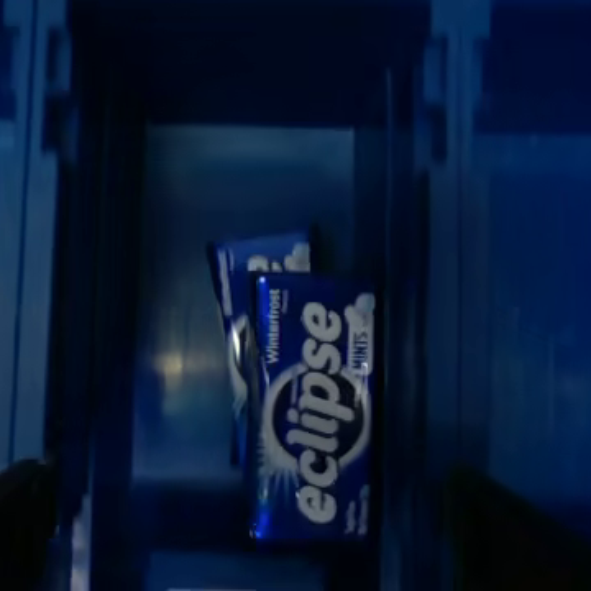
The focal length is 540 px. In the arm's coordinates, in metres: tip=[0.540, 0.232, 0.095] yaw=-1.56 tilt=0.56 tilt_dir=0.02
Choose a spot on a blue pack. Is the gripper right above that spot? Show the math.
Blue pack: at (312, 375)
Where the gripper would land: (256, 420)
Offset right in the image ≈ 0.016 m
Offset up in the image ≈ 0.013 m
Image right, in the arm's axes = (cos(yaw), sin(yaw)) = (cos(-1.56), sin(-1.56)) = (0.011, -1.000)
Image up, in the arm's axes = (-sin(yaw), cos(yaw)) = (1.000, 0.011)
Move = offset right × image right + offset up × image up = 0.016 × (0.011, -1.000) + 0.013 × (1.000, 0.011) = (0.013, -0.016) m
New position = tip + move = (0.540, 0.232) + (0.013, -0.016) = (0.553, 0.216) m
Distance to move = √(0.013² + (-0.016)²) = 0.021 m
Lined up (within 0.02 m)? 0.021 ≥ 0.02, so no
